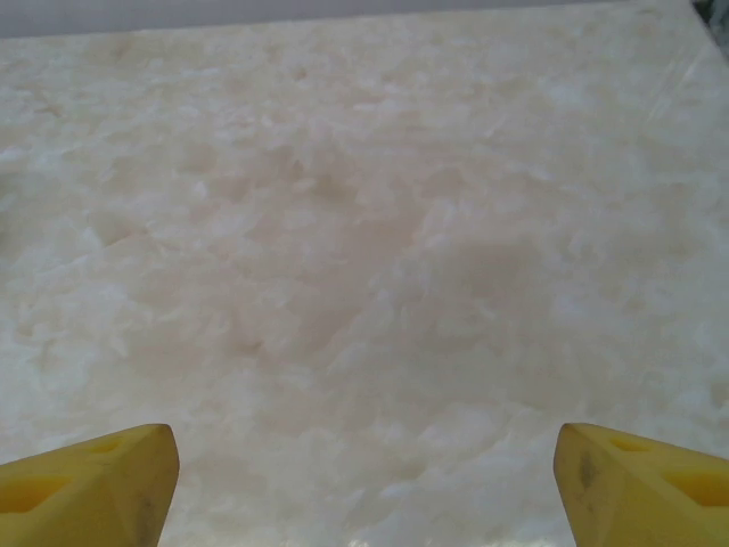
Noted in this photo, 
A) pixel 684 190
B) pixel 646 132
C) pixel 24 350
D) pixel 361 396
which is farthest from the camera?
pixel 646 132

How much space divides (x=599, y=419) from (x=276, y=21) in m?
0.463

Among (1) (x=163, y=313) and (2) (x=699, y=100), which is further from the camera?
(2) (x=699, y=100)

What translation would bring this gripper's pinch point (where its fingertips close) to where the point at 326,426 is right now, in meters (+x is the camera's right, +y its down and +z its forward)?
(-0.022, 0.048, 0.158)

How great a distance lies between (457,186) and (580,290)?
11.2 cm

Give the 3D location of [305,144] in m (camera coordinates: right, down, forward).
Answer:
(-0.047, -0.108, 0.359)

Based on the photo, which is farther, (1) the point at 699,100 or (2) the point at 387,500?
(1) the point at 699,100

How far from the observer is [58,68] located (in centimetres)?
42.7

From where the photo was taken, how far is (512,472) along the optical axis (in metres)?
0.235

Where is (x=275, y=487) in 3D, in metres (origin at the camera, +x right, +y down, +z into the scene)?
(-0.048, 0.111, 0.238)

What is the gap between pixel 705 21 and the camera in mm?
451

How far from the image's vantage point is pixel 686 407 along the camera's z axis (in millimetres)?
245

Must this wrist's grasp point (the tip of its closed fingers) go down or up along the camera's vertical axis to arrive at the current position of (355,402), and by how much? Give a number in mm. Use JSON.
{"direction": "down", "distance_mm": 36}

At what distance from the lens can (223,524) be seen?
230 millimetres

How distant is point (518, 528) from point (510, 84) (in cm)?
33.4

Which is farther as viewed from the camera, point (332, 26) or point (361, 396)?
point (332, 26)

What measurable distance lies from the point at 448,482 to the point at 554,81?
332 mm

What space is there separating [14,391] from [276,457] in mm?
171

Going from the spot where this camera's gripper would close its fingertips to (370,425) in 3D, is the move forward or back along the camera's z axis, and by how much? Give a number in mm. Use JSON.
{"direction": "forward", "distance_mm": 157}

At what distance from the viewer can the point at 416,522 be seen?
0.226 m

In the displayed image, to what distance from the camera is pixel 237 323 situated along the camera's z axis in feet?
0.938

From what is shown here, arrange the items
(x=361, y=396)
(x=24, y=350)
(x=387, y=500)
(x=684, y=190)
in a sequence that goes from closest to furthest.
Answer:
1. (x=387, y=500)
2. (x=361, y=396)
3. (x=24, y=350)
4. (x=684, y=190)

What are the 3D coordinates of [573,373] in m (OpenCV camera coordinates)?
(0.121, 0.055, 0.258)

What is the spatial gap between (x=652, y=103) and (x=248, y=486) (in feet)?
1.339

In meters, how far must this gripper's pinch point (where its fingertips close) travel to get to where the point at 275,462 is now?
0.171

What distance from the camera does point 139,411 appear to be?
0.261 meters

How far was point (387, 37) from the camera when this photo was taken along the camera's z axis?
0.422 metres
